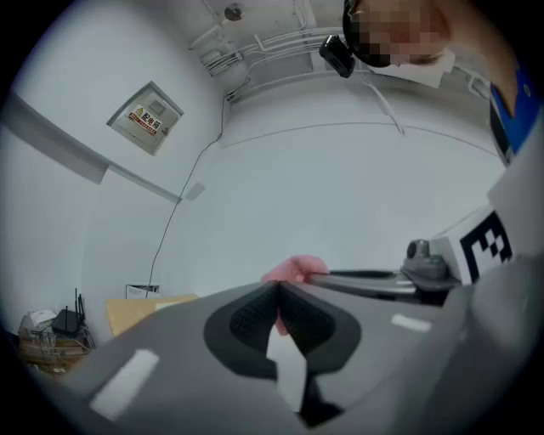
what is distance between the point at (183, 208) and the cloth at (293, 268)
Give it in cm.
=> 124.7 centimetres
How much depth separates the cloth at (293, 268) from the point at (332, 120), in cm?
=> 71.9 centimetres
How far off is the point at (213, 273) from whoever took this picture, in cm?
=> 78.8 centimetres
